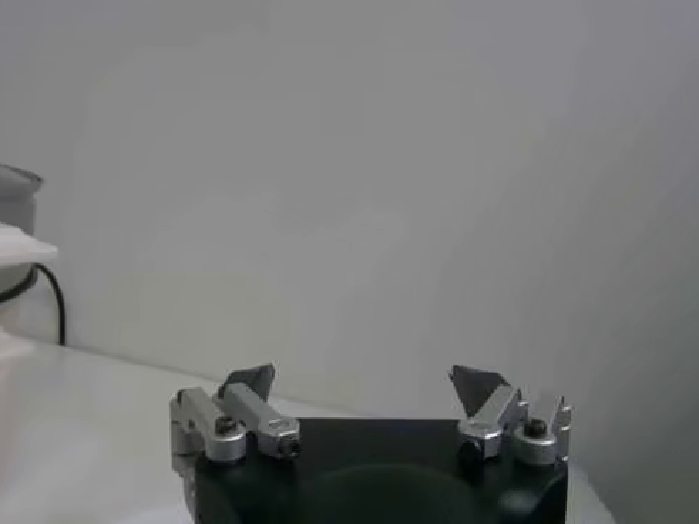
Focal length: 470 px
| more remote of the spot at pixel column 27, row 164 and the spot at pixel column 12, row 195 | the spot at pixel column 27, row 164 |
| depth of the spot at pixel column 303, row 339 | 53.6 cm |
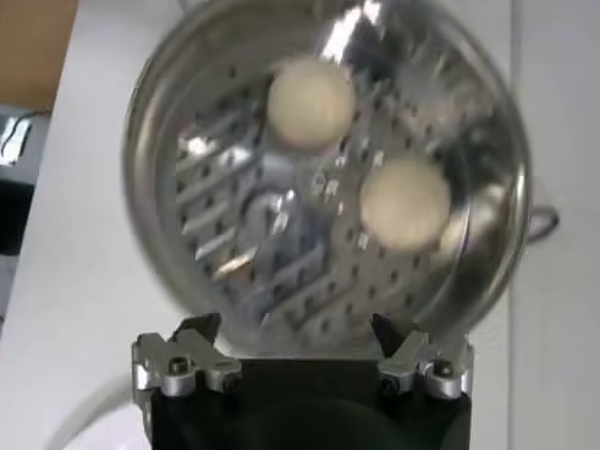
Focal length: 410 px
| more remote of the spot at pixel column 548, row 152 and the spot at pixel column 302, row 230 | the spot at pixel column 548, row 152 |
| depth of the spot at pixel column 273, row 203 | 34.6 cm |
